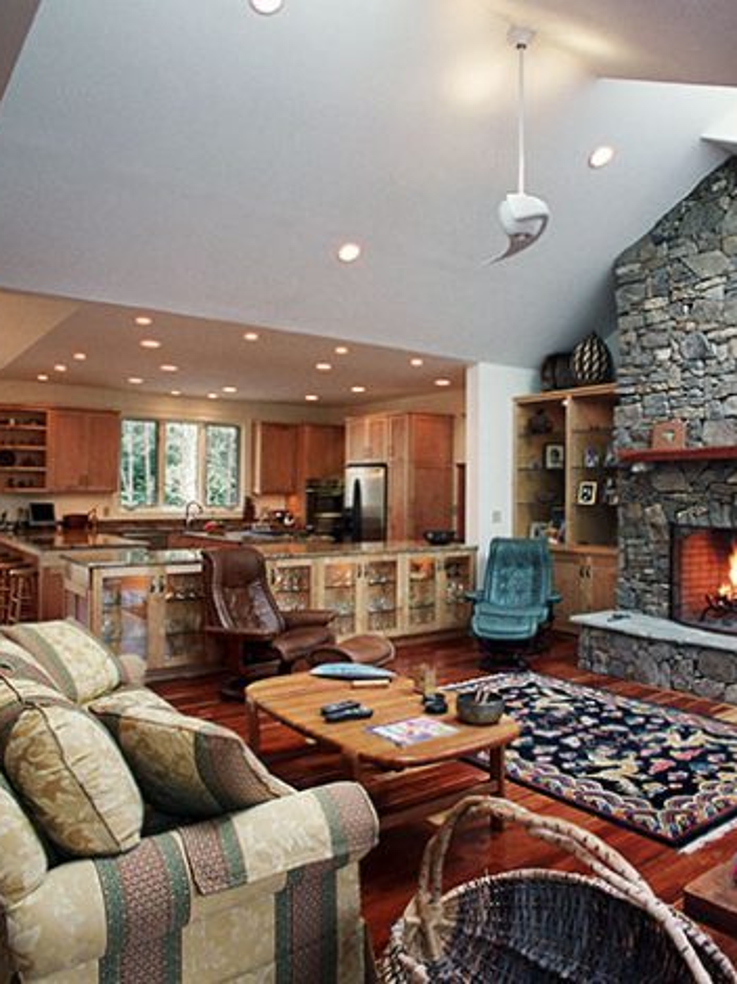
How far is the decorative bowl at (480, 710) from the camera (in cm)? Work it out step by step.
Edges: (455, 707), (505, 707)
True span parallel to the image plane ≈ 20.6 cm
Span in pixels = 505 - 455 = 50 px
Focal length ≈ 730 px
Distance from the camera = focal length × true span / span in pixels = 730 × 20.6 / 50 = 300.8 cm
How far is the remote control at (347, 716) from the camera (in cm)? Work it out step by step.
Edges: (322, 717), (373, 712)
True span parallel to the image plane ≈ 21.6 cm
Span in pixels = √((373 - 322)² + (717 - 712)²) = 51 px
Distance from the camera = focal length × true span / span in pixels = 730 × 21.6 / 51 = 309.2 cm
